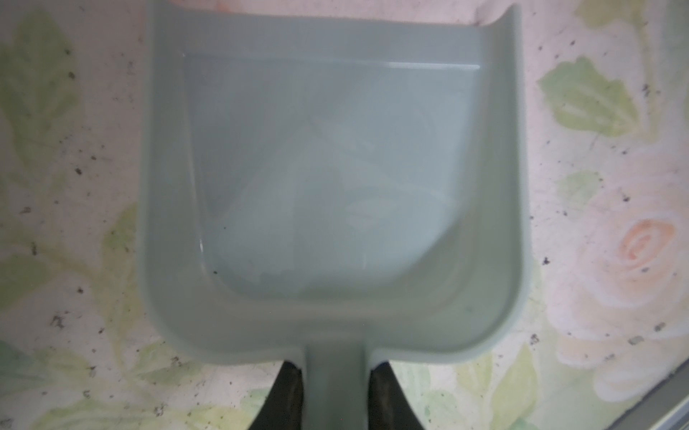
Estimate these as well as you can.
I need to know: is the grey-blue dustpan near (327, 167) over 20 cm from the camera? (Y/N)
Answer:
N
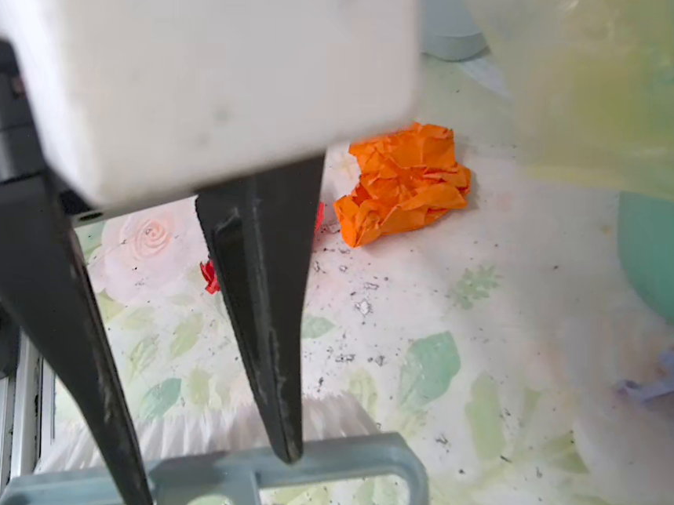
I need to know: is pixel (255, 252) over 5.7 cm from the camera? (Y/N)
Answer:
Y
